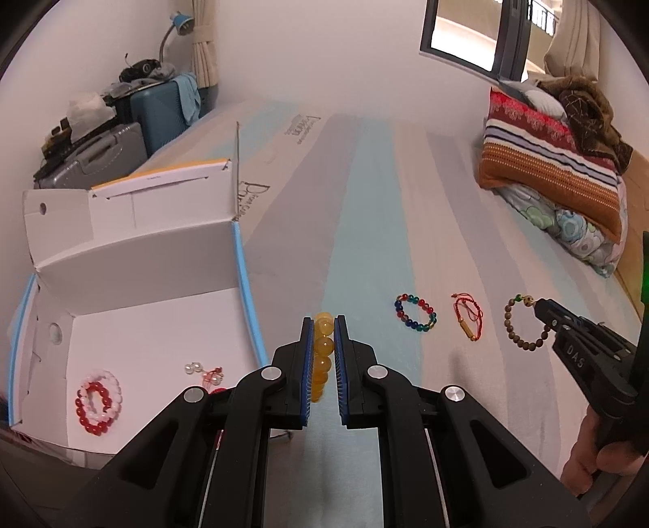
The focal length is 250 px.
### how much further back is the spot at pixel <496, 134> compared to the spot at pixel <297, 304>
Answer in centimetres. Answer in JSON.
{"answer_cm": 30.2}

### Looking at this photo, is the spot at pixel <359, 401> or the spot at pixel <311, 182> farther from where the picture was taken? Answer in JSON.
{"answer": "spot at pixel <311, 182>"}

### Between the spot at pixel <265, 315> and the spot at pixel <215, 236>, which is nearer the lens? Answer in JSON.
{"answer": "spot at pixel <215, 236>"}

### Quick check: how far is the spot at pixel <311, 182> from the spot at pixel <297, 304>, in centimetres? Answer in JSON.
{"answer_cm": 36.6}

### What's the depth to the spot at pixel <205, 269>, in centimetres? Answer in JSON.
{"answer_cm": 30.4}

### How far apart, point to point, are the spot at pixel <215, 236> and the spot at pixel <359, 401>, in centimetres? Answer in JSON.
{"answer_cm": 26.0}

